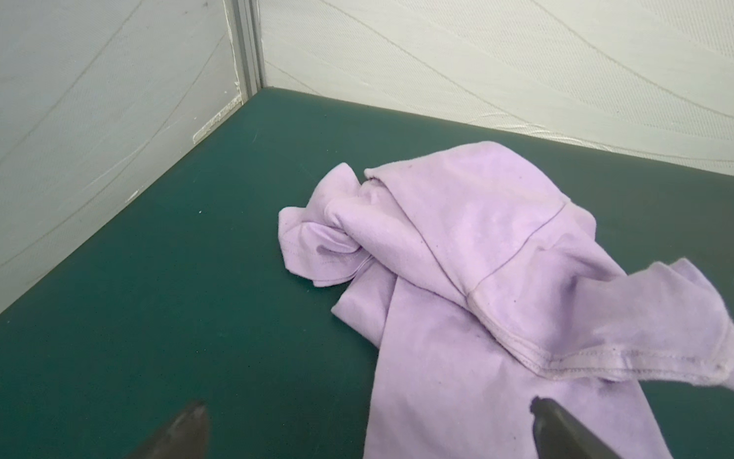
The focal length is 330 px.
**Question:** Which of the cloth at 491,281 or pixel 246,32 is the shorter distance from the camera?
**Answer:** cloth at 491,281

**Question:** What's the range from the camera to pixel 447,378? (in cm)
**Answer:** 18.7

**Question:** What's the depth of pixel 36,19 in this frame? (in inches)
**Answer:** 9.5

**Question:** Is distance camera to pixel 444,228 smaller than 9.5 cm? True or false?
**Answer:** false

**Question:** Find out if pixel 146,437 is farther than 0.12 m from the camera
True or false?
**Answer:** true

